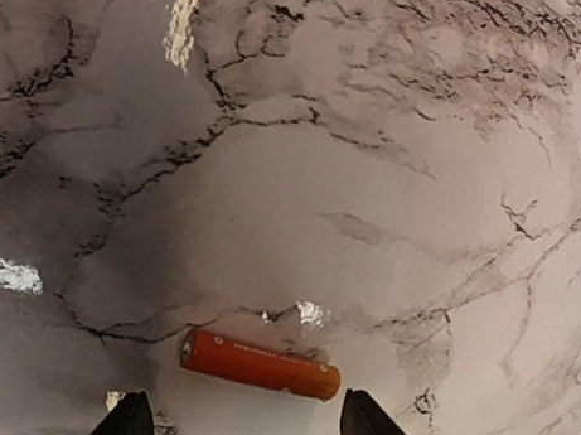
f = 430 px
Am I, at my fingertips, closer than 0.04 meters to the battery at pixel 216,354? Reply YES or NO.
YES

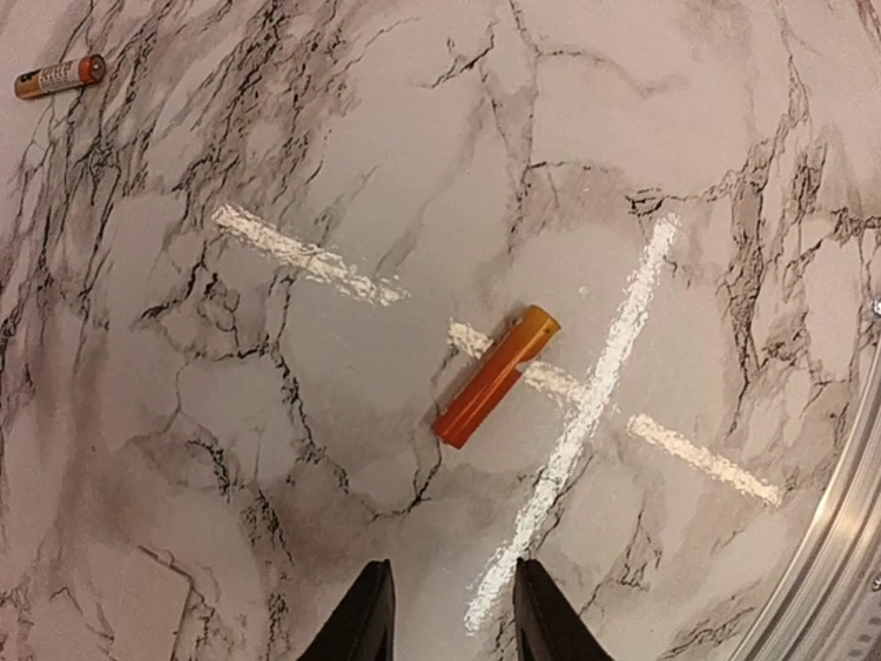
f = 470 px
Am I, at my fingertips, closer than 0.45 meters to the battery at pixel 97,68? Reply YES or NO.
YES

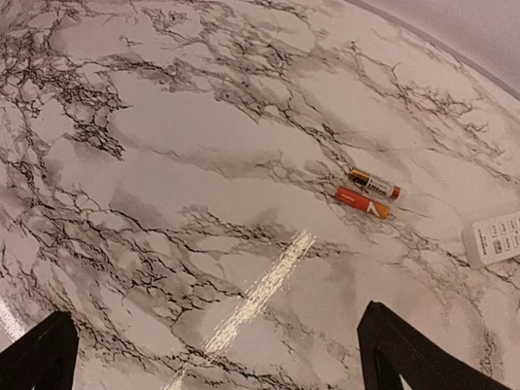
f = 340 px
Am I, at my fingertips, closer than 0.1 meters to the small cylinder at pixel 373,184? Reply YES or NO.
NO

